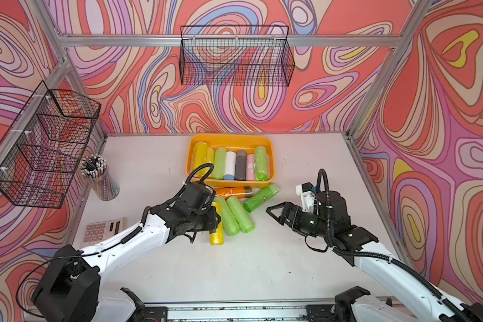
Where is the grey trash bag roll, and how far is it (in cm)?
(241, 157), 108.7 cm
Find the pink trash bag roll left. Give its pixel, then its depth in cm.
(250, 158), 107.9 cm
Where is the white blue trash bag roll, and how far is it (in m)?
(230, 172), 1.043 m
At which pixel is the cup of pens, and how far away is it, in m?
(95, 170), 0.872 m
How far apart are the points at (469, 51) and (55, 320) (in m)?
1.09
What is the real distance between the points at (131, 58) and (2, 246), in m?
0.71
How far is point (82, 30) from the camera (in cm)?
89.1
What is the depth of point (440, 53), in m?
0.77
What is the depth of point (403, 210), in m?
0.94
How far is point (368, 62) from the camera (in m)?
0.99
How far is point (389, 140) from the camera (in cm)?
99.8
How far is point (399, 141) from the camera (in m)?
0.95
